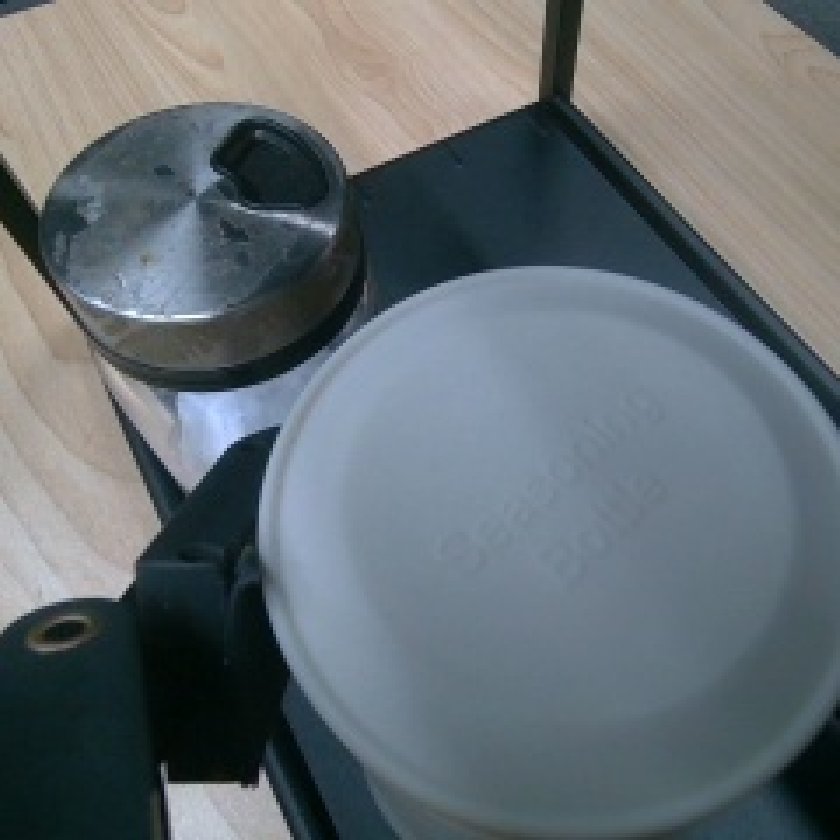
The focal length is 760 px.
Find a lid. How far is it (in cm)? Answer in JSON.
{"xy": [201, 250], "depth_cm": 12.7}
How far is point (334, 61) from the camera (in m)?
0.340
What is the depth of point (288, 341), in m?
0.133
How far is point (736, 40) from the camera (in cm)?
35.1
